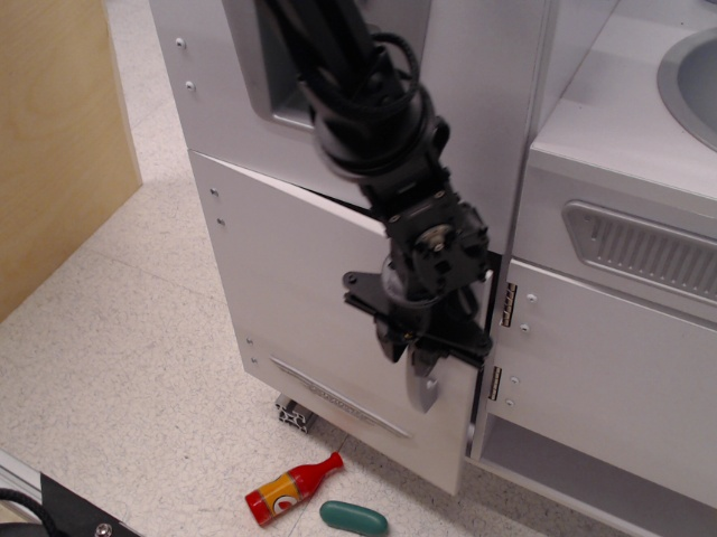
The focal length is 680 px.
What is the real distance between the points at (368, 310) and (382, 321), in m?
0.017
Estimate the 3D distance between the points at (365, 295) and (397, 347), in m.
0.055
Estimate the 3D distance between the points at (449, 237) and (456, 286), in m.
0.052
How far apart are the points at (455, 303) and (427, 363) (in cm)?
4.6
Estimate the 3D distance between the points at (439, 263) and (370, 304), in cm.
8.8
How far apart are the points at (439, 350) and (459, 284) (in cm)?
7.9
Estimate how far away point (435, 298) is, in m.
0.374
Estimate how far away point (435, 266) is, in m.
0.352
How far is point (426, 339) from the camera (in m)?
0.426
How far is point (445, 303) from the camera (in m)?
0.422
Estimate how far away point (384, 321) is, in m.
0.434
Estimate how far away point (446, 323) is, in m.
0.415
